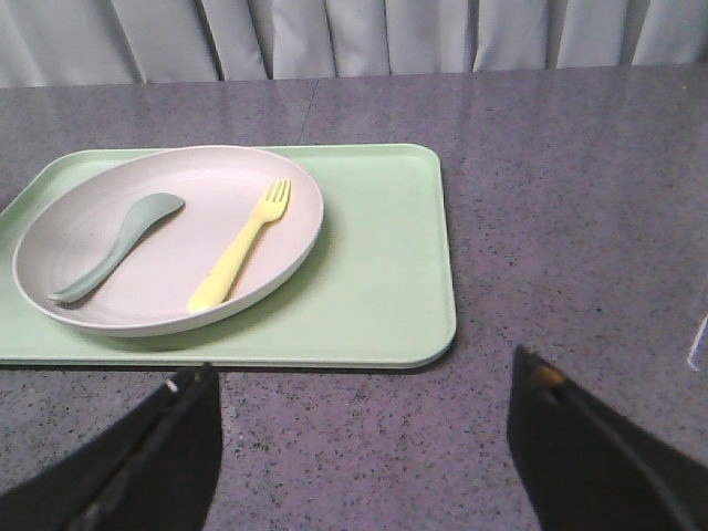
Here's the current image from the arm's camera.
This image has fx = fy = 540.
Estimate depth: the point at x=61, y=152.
Around 0.583 m.
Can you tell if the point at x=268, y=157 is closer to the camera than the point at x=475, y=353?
no
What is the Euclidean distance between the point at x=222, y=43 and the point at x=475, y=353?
The distance is about 0.526 m.
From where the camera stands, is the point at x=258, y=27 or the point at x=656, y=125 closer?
Looks like the point at x=656, y=125.
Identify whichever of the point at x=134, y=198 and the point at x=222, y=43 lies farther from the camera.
The point at x=222, y=43, I'd say.
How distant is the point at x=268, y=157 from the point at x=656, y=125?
Straight line: 0.381 m.
